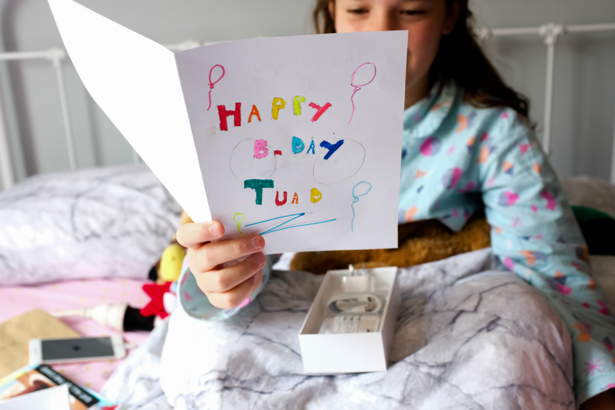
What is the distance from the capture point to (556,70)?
1539mm

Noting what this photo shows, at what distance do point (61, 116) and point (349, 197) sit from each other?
147 centimetres

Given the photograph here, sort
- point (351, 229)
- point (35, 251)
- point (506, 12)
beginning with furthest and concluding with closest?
point (506, 12)
point (35, 251)
point (351, 229)

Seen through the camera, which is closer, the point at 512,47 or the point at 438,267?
the point at 438,267

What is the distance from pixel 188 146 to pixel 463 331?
1.28 feet

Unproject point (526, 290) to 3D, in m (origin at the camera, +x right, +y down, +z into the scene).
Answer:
(0.28, 0.11, 0.69)

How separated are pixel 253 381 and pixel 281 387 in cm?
4

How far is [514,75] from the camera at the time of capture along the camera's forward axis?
5.10ft

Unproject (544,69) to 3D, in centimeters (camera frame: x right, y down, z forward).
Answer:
(69, -39, 154)

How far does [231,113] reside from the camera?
0.50 meters

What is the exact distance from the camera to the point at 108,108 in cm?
55

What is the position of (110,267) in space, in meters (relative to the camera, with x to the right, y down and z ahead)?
(-0.47, 0.15, 1.25)

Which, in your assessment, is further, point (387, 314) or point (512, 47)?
point (512, 47)

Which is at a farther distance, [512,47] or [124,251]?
[512,47]

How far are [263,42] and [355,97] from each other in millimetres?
102

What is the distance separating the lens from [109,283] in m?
1.24

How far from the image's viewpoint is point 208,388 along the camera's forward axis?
0.61 meters

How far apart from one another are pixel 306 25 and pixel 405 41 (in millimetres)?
1150

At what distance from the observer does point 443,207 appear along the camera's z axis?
3.04ft

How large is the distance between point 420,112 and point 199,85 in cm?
55

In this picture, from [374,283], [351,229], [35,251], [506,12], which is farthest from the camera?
[506,12]

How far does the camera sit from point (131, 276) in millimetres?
1272

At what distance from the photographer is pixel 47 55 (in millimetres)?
1604
